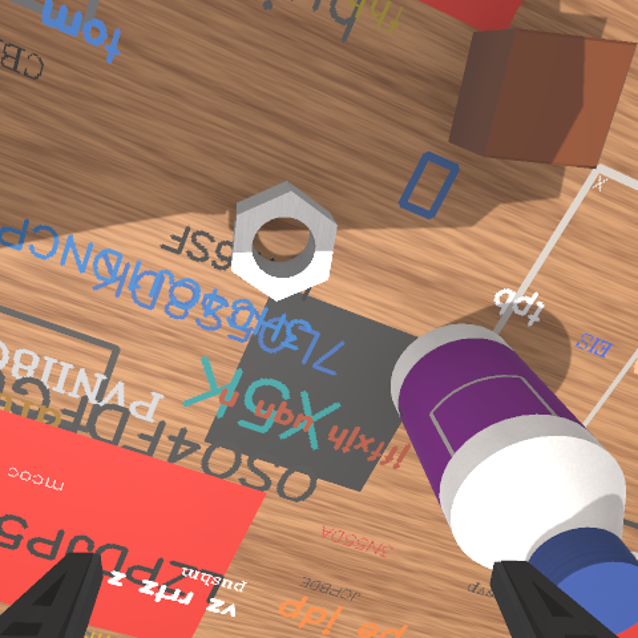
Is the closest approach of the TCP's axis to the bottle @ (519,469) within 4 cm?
No
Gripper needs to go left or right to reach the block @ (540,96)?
Going by the photo, right.
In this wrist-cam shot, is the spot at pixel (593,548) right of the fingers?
Yes
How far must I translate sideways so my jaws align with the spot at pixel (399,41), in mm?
For the spot at pixel (399,41): 43 mm to the right.
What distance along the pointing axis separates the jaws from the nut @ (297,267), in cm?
15.3 cm in the pointing direction.
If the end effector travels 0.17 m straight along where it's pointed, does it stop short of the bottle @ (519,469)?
No
